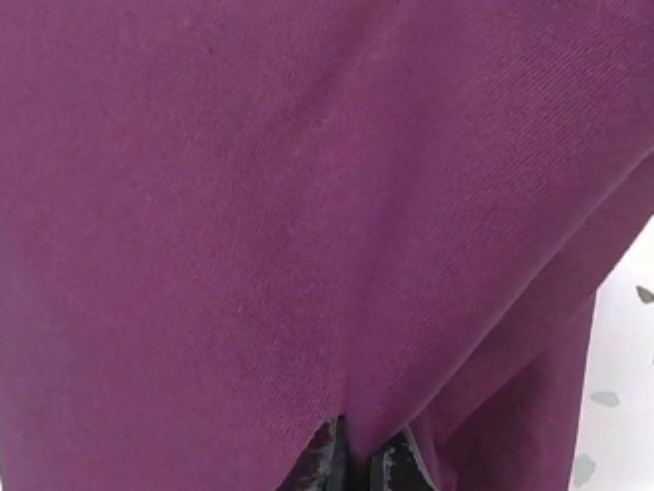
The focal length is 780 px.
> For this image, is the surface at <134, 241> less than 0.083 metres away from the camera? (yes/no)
no
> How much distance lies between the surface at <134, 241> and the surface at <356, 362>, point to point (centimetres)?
around 8 centimetres
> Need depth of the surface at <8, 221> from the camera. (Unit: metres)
around 0.21 metres
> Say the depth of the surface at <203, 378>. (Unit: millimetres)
around 191 millimetres
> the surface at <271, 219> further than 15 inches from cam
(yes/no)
no
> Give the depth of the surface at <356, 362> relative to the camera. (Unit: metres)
around 0.14 metres
